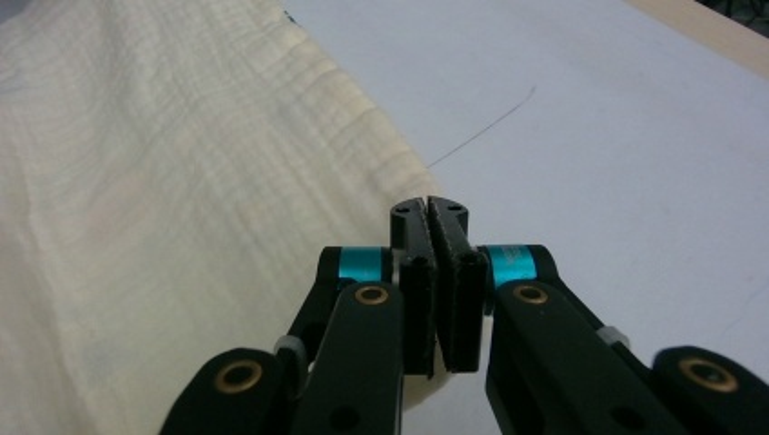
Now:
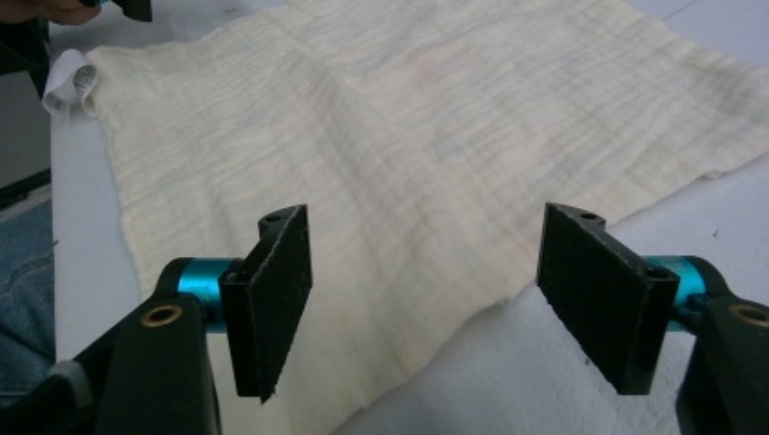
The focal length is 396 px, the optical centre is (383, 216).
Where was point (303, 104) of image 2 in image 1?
out of view
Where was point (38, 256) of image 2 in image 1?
out of view
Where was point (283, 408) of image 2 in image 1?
out of view
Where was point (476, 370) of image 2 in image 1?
out of view
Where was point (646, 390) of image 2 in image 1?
on the gripper
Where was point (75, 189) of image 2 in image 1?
out of view
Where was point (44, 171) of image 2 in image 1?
out of view
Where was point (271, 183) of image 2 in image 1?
out of view
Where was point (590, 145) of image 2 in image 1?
hidden
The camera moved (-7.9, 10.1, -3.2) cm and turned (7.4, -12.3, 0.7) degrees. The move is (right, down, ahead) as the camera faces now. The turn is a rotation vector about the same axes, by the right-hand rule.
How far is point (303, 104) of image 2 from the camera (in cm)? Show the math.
Match in image 1: out of view, so can't triangulate
Depth ≈ 22.1 cm
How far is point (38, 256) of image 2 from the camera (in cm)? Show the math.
Match in image 1: out of view, so can't triangulate
Depth ≈ 30.0 cm
